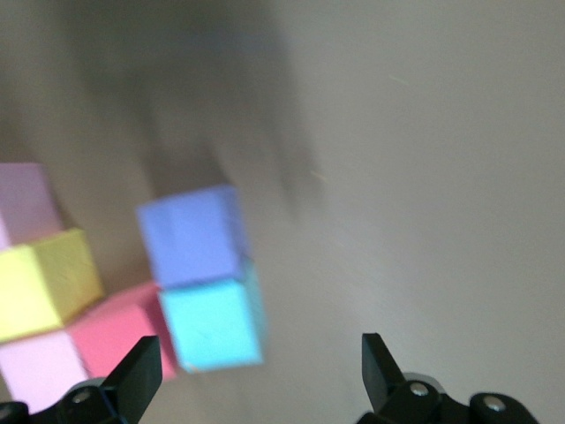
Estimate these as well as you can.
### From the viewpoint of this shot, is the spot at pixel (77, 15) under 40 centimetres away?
yes

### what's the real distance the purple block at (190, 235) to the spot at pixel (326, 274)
around 13.1 centimetres

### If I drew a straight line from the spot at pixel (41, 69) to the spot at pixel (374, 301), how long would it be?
around 34.3 centimetres

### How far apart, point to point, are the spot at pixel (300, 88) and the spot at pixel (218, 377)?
around 26.8 centimetres

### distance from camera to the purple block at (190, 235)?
around 21.8 centimetres

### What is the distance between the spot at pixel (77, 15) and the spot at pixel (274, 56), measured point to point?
around 16.3 centimetres

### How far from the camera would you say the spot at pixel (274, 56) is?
around 27.1 centimetres

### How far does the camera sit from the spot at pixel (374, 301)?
around 30.0 centimetres

